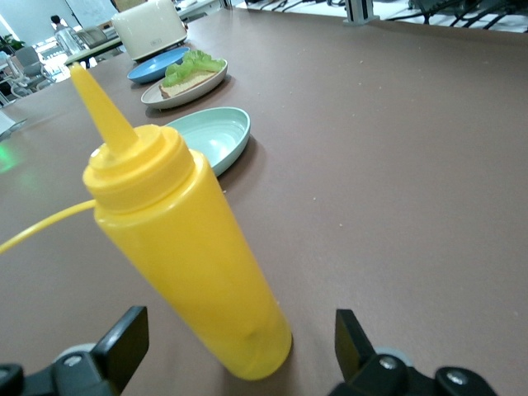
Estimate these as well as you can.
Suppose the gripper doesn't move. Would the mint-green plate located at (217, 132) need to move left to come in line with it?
No.
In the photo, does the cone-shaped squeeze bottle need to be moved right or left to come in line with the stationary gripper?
right
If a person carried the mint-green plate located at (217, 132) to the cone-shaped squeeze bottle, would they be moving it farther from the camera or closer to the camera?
closer
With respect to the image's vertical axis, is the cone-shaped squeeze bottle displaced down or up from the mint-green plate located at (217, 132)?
down
